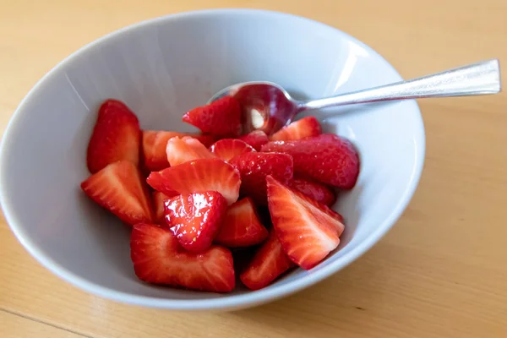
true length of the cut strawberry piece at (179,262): 4.0 centimetres
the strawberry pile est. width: 10.2 centimetres
